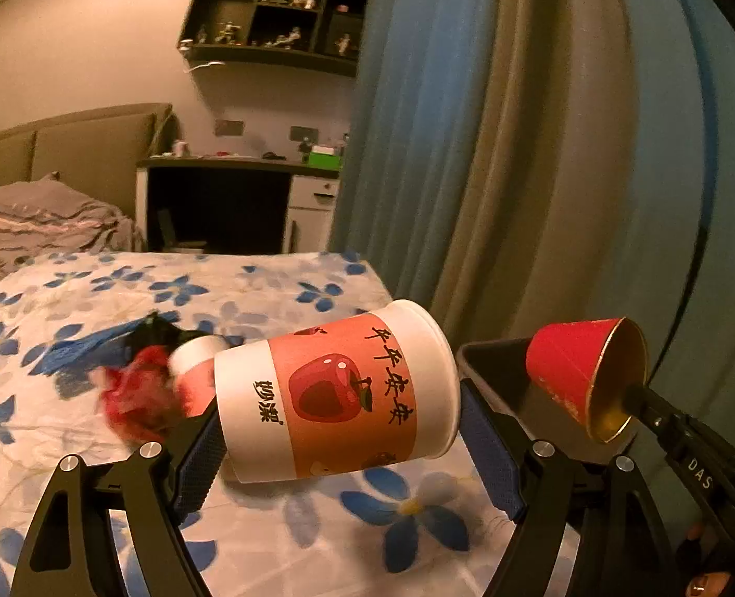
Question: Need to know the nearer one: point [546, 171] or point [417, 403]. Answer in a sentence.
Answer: Of point [546, 171] and point [417, 403], the camera is closer to point [417, 403].

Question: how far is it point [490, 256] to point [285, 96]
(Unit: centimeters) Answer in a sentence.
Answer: From point [490, 256] to point [285, 96] it is 172.0 cm.

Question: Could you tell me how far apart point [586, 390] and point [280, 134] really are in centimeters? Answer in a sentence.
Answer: The segment joining point [586, 390] and point [280, 134] has a length of 198.5 cm.

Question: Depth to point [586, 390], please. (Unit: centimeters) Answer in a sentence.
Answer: Relative to the camera, point [586, 390] sits at a depth of 14.2 cm.

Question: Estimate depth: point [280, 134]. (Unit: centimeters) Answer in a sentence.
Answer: Measured from the camera, point [280, 134] is 169.9 cm away.

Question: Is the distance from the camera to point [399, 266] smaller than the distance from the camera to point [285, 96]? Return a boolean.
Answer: True

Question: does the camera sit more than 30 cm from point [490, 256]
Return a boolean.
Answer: True

